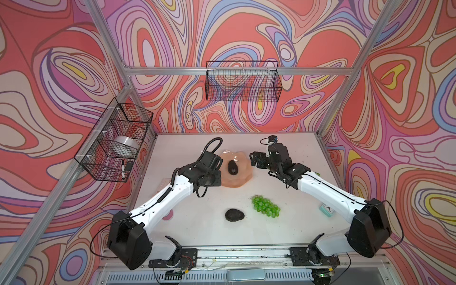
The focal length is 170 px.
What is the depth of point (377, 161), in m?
0.790
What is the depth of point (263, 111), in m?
1.157
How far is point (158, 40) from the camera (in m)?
0.825
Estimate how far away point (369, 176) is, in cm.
84.1
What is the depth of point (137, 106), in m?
0.838
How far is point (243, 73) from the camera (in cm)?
91.3
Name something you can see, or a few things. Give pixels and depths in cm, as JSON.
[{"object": "green fake grape bunch", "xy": [264, 206], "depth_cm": 85.2}, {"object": "dark fake avocado", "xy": [232, 215], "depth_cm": 82.1}, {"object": "silver tape roll", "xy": [126, 140], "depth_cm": 75.4}]
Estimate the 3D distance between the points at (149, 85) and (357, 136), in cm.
116.8
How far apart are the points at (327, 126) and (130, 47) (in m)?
1.261
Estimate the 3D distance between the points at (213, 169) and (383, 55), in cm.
89.9
